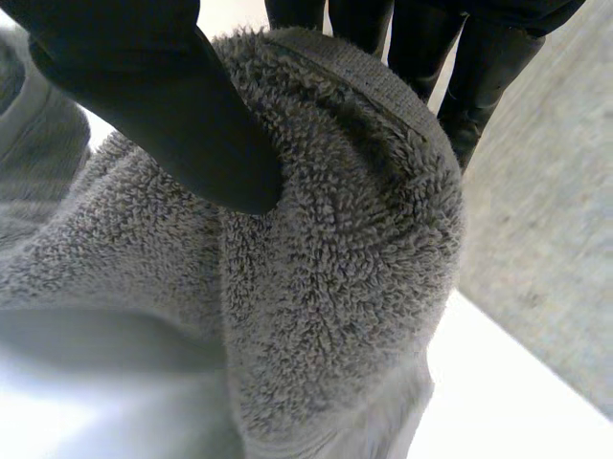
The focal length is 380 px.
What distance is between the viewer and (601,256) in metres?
0.554

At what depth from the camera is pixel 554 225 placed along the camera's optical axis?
58.7 centimetres

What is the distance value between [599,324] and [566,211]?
0.574 ft

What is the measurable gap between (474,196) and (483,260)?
0.368ft

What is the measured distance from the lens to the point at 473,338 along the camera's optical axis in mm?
569

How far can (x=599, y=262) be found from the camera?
21.89 inches

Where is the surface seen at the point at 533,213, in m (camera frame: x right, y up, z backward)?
(0.370, 0.020, -0.603)

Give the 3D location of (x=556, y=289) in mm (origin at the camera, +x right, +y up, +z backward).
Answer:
(400, -99, -589)

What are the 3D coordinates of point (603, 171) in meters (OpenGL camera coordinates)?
(0.440, 0.080, -0.547)

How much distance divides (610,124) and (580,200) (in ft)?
0.371

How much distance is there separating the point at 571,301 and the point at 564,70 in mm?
356

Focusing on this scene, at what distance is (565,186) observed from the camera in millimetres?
575

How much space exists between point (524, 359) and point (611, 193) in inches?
11.00

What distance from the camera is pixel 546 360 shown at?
1.968 feet

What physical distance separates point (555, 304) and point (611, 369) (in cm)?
11.3

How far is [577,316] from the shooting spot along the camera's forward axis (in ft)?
1.888

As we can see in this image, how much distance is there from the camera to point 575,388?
0.579 m

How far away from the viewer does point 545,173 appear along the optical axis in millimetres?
589
